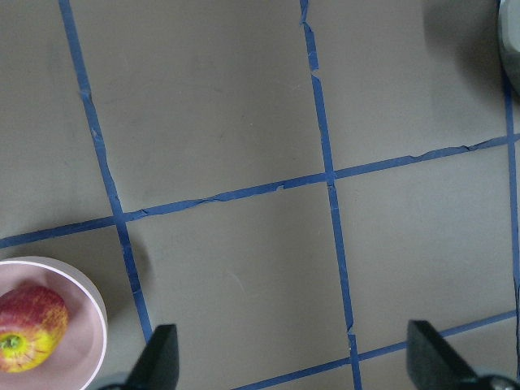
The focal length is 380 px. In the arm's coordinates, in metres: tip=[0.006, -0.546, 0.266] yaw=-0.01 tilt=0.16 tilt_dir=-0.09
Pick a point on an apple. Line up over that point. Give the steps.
Apple: pixel (33, 310)
Going straight down, the gripper lands at: (235, 223)
Offset right in the picture ≈ -0.190 m
Offset up in the picture ≈ -0.064 m
Picture right, in the arm's axes = (cos(yaw), sin(yaw)) = (cos(-0.01), sin(-0.01)) = (1.000, -0.010)
Picture up, in the arm's axes = (-sin(yaw), cos(yaw)) = (0.010, 1.000)
Move = offset right · picture right + offset up · picture up = -0.190 · (1.000, -0.010) + (-0.064) · (0.010, 1.000) = (-0.191, -0.062) m
Goal = tip + move = (0.006, -0.546) + (-0.191, -0.062) = (-0.185, -0.608) m
Distance to move = √((-0.191)² + (-0.062)²) = 0.201 m
Lined up to begin with (within 0.02 m)? 0.201 ≥ 0.02, so no
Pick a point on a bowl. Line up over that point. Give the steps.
Bowl: pixel (73, 366)
Going straight down, the gripper lands at: (235, 223)
Offset right in the picture ≈ -0.177 m
Offset up in the picture ≈ -0.146 m
Picture right, in the arm's axes = (cos(yaw), sin(yaw)) = (cos(-0.01), sin(-0.01)) = (1.000, -0.010)
Picture up, in the arm's axes = (-sin(yaw), cos(yaw)) = (0.010, 1.000)
Move = offset right · picture right + offset up · picture up = -0.177 · (1.000, -0.010) + (-0.146) · (0.010, 1.000) = (-0.178, -0.144) m
Goal = tip + move = (0.006, -0.546) + (-0.178, -0.144) = (-0.172, -0.690) m
Distance to move = √((-0.178)² + (-0.144)²) = 0.229 m
Lined up to begin with (within 0.02 m)? 0.229 ≥ 0.02, so no
